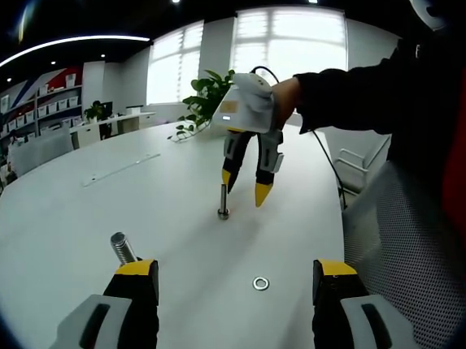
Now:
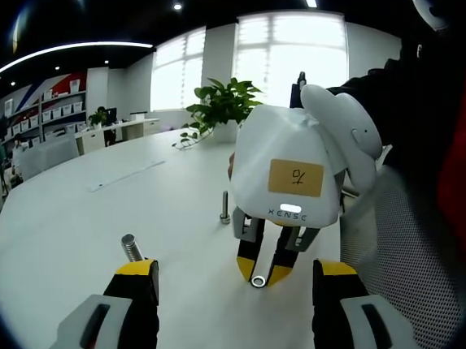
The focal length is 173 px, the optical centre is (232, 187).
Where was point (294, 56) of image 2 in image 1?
[293, 50]
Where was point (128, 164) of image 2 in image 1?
[123, 157]
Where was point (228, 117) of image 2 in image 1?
hidden
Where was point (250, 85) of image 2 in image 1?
hidden
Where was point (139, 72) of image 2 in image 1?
[135, 66]
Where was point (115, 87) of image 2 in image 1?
[111, 81]
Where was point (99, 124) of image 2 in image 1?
[95, 118]
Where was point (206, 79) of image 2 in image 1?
[203, 71]
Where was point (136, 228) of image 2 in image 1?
[129, 224]
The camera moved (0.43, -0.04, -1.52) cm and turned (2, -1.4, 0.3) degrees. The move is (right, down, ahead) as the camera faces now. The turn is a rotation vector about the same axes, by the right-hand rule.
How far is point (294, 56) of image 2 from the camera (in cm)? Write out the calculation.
Same point in image 1: (293, 50)
Lens distortion: too large to triangulate
Estimated depth ≈ 177.2 cm
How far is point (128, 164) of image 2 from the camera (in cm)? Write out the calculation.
Same point in image 1: (123, 157)
Lens distortion: too large to triangulate
Estimated depth ≈ 57.7 cm
